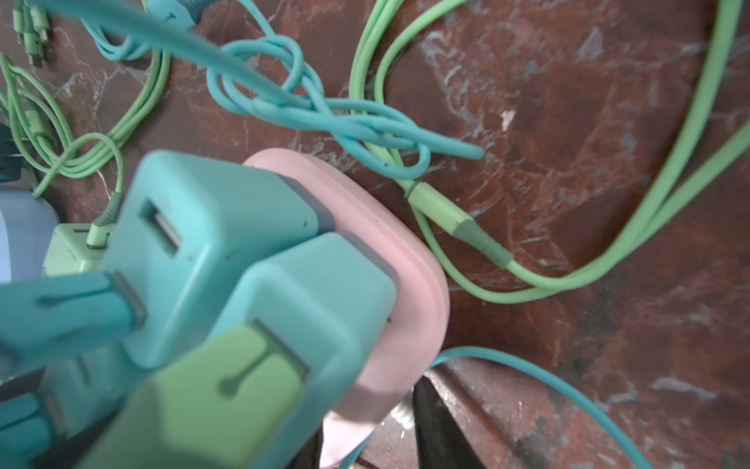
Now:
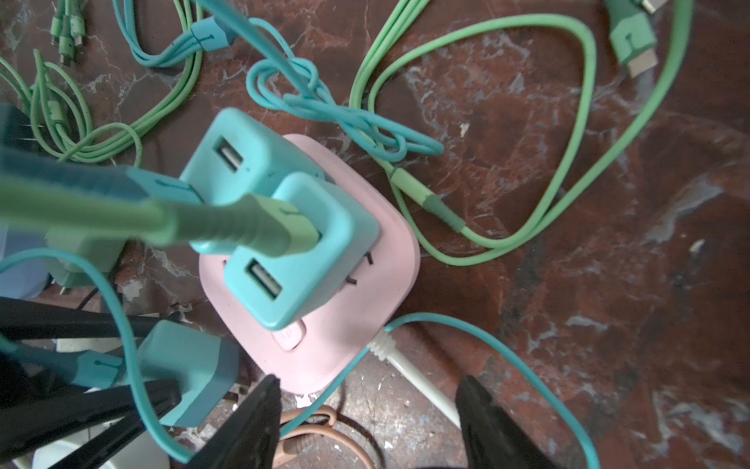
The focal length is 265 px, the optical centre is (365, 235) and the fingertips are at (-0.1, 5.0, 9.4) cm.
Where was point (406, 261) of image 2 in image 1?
[434, 323]
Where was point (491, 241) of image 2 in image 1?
[549, 280]
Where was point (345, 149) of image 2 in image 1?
[346, 154]
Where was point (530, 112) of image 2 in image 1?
[611, 88]
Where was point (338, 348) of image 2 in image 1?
[351, 420]
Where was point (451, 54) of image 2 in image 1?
[488, 7]
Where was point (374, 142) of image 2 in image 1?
[385, 153]
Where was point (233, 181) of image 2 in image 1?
[172, 276]
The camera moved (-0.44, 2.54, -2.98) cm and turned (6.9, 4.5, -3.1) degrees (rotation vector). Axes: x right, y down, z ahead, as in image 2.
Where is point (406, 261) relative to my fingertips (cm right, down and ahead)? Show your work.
Same point in image 1: (434, 323)
Lens distortion: small
With the camera's turn undone = (434, 323) rotated by (-6.9, -4.5, 3.1) degrees = (409, 361)
Shift in y = 361 - 261 = 100 px
Pixels from centre = 361 - 235 = 126 px
Depth = (focal length · move down - pixels from centre · move ahead) / shift = (265 · 2.54 - 126 · (-2.98)) / 100 = (673.1 - (-375.48)) / 100 = 1048.58 / 100 = 10.5 cm
Right of the camera = (x - centre x) · depth / focal length = (406 - 365) · 10.5 / 265 = 1.6 cm
Down from the camera = (y - centre y) · depth / focal length = (261 - 235) · 10.5 / 265 = 1.0 cm
From the fingertips = (right, down, depth) - fingertips = (1.6, 1.0, 10.5) - (-0.1, 5.0, 9.4) = (1.7, -4.0, 1.1) cm
Between the fingers? no
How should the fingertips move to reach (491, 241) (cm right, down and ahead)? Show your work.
Same point in image 1: (549, 280)
Lens distortion: small
With the camera's turn undone = (549, 280) rotated by (-6.9, -4.5, 3.1) degrees = (521, 320)
Shift in y = 320 - 241 = 79 px
Pixels from centre = 320 - 235 = 85 px
Depth = (focal length · move down - pixels from centre · move ahead) / shift = (265 · 2.54 - 85 · (-2.98)) / 79 = (673.1 - (-253.3)) / 79 = 926.4 / 79 = 11.7 cm
Right of the camera = (x - centre x) · depth / focal length = (491 - 365) · 11.7 / 265 = 5.6 cm
Down from the camera = (y - centre y) · depth / focal length = (241 - 235) · 11.7 / 265 = 0.3 cm
From the fingertips = (right, down, depth) - fingertips = (5.6, 0.3, 11.7) - (-0.1, 5.0, 9.4) = (5.7, -4.7, 2.3) cm
Between the fingers? no
